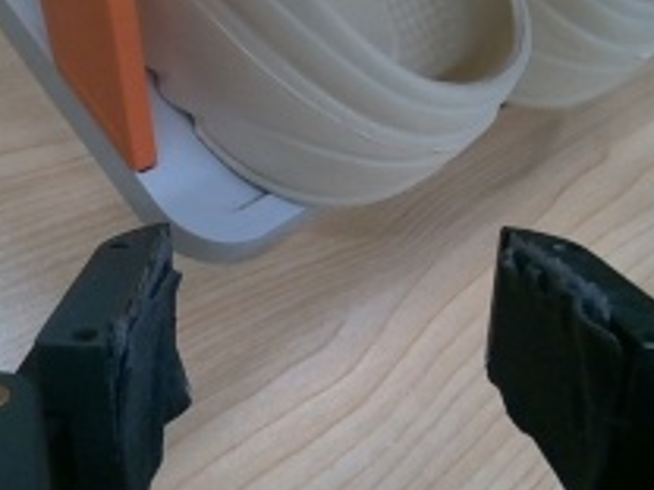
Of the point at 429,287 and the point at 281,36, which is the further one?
the point at 429,287

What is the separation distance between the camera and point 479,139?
0.847ft

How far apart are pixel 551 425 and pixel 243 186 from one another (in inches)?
4.62

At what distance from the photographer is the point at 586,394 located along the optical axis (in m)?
0.082

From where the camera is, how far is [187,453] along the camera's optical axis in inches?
6.27

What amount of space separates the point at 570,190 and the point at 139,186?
6.69 inches

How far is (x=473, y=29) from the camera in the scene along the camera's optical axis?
195 mm

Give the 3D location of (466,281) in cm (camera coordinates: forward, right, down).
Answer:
(22.5, 4.5, 1.2)

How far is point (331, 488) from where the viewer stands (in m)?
0.172

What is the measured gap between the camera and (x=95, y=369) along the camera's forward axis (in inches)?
2.79

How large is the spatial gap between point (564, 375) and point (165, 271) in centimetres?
5.6

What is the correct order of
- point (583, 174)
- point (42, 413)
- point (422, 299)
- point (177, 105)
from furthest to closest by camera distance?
point (583, 174) → point (422, 299) → point (177, 105) → point (42, 413)

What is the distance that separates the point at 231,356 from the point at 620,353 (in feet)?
0.379

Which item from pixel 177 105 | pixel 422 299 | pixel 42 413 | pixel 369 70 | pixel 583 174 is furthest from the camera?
pixel 583 174

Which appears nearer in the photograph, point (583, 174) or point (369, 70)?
point (369, 70)

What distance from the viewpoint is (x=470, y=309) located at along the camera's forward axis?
0.722ft

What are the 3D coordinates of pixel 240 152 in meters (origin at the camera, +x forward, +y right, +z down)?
(0.181, -0.023, -0.025)

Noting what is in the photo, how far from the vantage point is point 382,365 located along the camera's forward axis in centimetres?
19.6

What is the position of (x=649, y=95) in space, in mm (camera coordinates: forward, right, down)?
(325, 145, -68)

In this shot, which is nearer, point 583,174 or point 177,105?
point 177,105

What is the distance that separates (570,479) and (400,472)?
0.105 meters

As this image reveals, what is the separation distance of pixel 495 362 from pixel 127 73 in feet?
0.345

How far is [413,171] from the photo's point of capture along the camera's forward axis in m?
0.181
